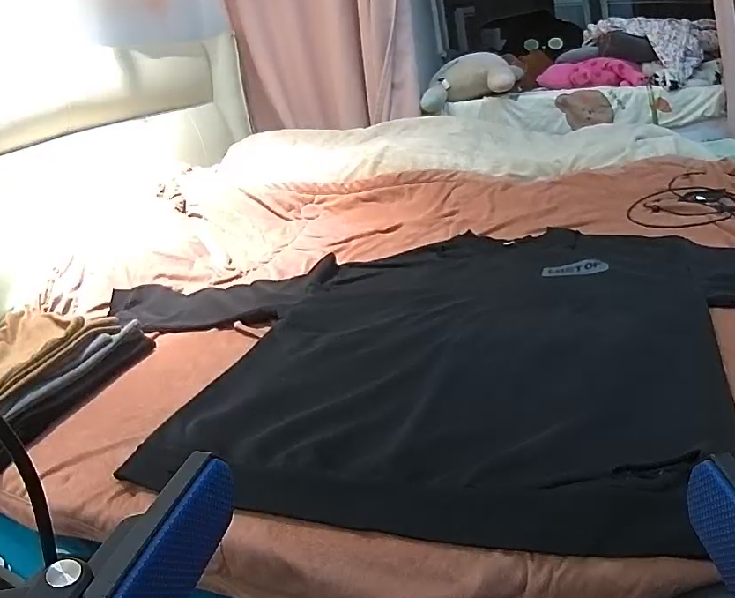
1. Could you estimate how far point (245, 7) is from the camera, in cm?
176.6 centimetres
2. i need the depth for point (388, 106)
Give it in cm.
178.9 centimetres
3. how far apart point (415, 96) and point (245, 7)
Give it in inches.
28.3 inches
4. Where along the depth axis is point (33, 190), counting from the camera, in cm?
102.8 centimetres
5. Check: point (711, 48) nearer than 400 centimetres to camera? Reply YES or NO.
YES
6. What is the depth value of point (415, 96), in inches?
69.2 inches
